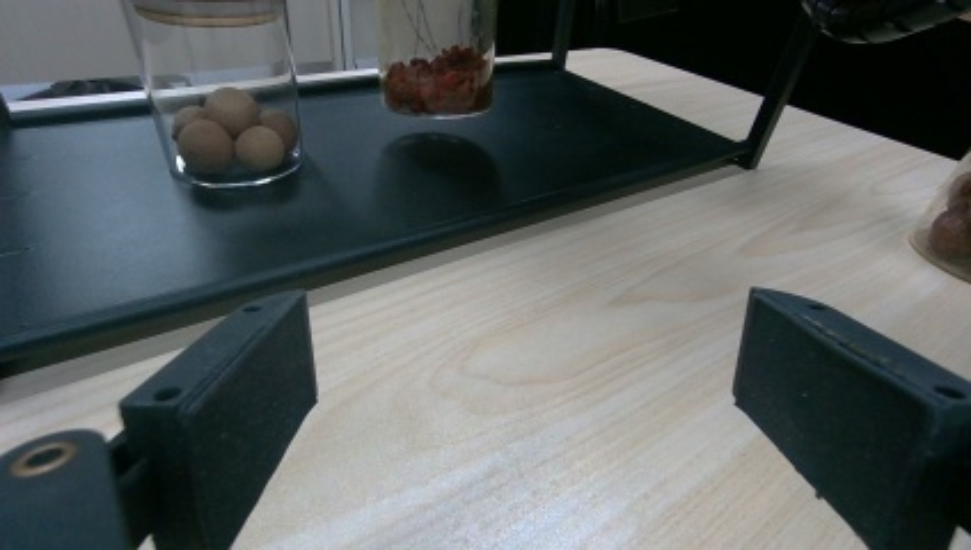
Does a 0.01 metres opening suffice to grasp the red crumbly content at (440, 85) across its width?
nope

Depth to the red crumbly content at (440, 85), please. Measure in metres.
I'd say 0.264 metres.

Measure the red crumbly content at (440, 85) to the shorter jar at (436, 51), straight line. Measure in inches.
I get 0.7 inches.

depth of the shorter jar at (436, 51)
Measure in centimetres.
Around 25.6 centimetres.

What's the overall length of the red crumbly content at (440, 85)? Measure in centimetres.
I make the red crumbly content at (440, 85) about 5.6 centimetres.

